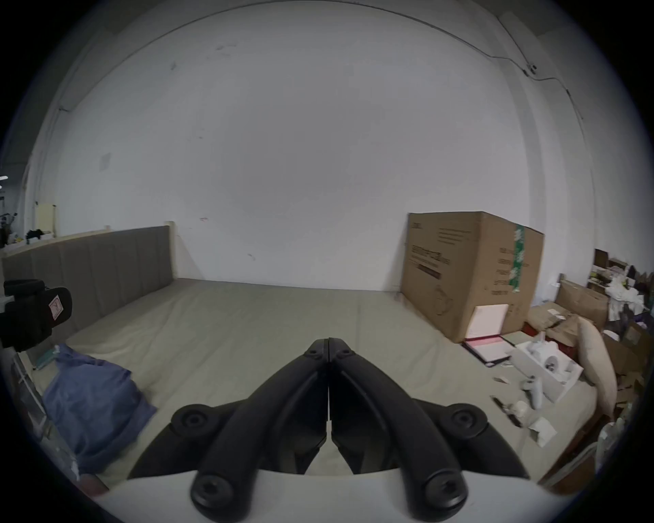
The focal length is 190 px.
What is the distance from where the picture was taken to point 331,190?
1.044 m

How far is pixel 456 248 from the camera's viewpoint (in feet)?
2.132

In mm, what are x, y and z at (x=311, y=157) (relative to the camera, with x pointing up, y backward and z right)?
(591, -996, -87)

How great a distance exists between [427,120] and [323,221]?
3.266ft

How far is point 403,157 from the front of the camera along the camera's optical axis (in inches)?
39.73

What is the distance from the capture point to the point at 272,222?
3.483ft

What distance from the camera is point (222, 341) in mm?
533

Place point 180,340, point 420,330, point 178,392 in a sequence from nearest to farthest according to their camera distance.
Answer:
1. point 178,392
2. point 180,340
3. point 420,330

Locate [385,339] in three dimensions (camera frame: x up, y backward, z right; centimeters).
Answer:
(-27.6, -62.9, 20.7)

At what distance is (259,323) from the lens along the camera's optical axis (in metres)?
0.675

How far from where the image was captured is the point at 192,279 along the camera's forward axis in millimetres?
1063

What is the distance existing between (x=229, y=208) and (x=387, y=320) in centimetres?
104.1

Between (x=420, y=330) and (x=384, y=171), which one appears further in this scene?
(x=384, y=171)

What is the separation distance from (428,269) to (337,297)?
0.486m

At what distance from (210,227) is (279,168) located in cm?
54.7

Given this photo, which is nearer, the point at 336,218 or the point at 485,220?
the point at 485,220

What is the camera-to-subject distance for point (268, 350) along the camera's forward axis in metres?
0.533

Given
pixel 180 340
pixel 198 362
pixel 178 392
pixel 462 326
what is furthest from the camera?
pixel 462 326

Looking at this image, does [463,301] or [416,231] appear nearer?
[463,301]

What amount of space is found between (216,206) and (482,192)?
5.969 feet

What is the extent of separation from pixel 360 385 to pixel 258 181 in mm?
1144

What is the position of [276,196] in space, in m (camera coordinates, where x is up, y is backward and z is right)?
(0.370, -1.034, -0.284)

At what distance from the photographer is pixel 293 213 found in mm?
1059
